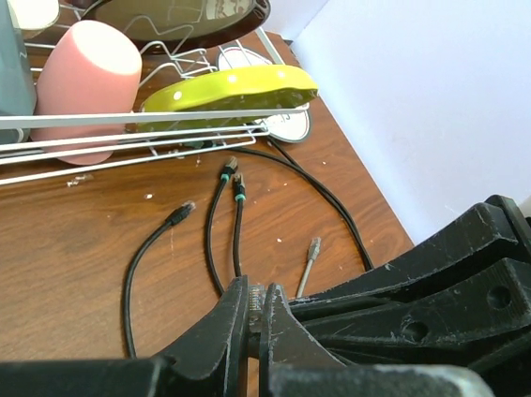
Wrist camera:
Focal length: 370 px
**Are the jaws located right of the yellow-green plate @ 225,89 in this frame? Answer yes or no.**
yes

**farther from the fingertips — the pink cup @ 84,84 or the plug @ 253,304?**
the pink cup

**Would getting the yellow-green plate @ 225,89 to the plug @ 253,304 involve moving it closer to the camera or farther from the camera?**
closer

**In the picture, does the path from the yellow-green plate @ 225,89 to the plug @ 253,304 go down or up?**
down

